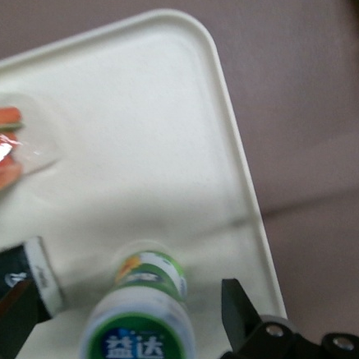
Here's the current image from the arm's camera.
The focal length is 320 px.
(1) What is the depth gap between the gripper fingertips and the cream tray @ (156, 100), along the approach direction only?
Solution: 3 inches
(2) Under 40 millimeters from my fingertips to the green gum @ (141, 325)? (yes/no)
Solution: yes
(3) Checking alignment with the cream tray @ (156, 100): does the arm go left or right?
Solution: right
